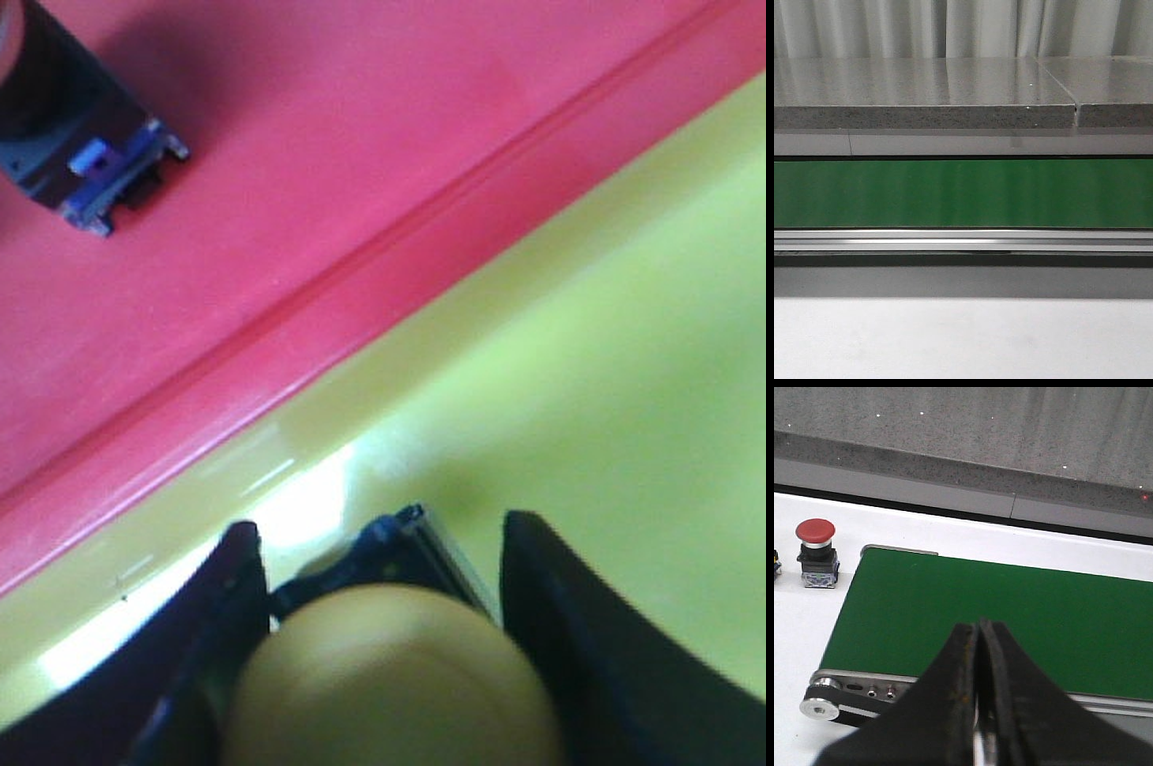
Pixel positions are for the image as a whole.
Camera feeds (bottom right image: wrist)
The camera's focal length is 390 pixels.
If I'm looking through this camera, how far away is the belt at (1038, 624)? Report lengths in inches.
14 in
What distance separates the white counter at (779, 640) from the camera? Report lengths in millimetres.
387 mm
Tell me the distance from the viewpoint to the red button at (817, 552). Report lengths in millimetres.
416 mm
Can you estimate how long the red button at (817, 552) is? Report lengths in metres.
0.08 m
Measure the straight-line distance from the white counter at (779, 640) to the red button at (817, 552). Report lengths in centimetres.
10 cm
